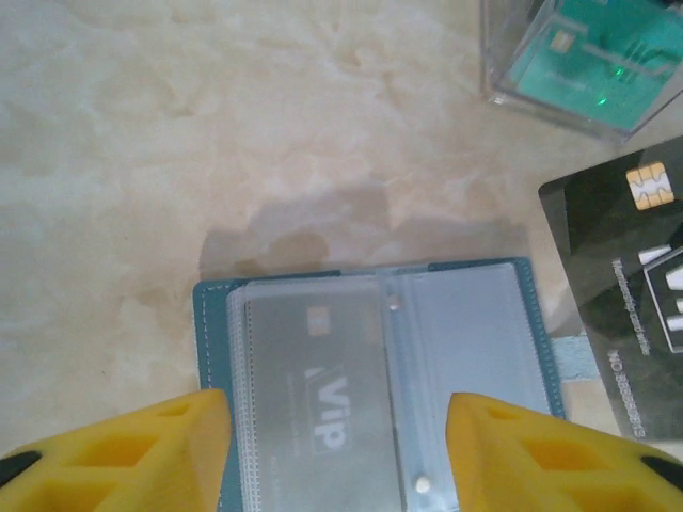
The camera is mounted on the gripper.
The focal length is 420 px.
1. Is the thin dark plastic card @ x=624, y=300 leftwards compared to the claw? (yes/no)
No
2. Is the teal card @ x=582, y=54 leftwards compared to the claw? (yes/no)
No
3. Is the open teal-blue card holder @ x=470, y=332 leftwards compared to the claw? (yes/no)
No
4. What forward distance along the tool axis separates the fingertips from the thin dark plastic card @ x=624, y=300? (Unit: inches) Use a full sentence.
Projected onto the approach axis, the distance from the fingertips to the thin dark plastic card @ x=624, y=300 comes to 1.4 in.
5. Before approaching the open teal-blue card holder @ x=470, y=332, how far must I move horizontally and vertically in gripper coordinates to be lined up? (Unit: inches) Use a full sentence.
In the gripper's frame, pointing the fingers straight at the open teal-blue card holder @ x=470, y=332 calls for a shift of 2.3 in right and 1.5 in down.
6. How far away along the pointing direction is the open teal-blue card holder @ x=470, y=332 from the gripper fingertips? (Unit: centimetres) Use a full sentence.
Moving straight along its axis, the tool tip reaches the level of the open teal-blue card holder @ x=470, y=332 after 8.2 cm.
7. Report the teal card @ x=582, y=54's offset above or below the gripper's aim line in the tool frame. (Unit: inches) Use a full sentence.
The gripper's vertical error to the teal card @ x=582, y=54, expressed in its own frame, is 2.9 in up.
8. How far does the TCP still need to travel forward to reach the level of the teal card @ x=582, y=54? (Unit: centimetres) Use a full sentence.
Counting only the direction the gripper points, the teal card @ x=582, y=54 is ahead of the jaw tips by 17.3 cm.
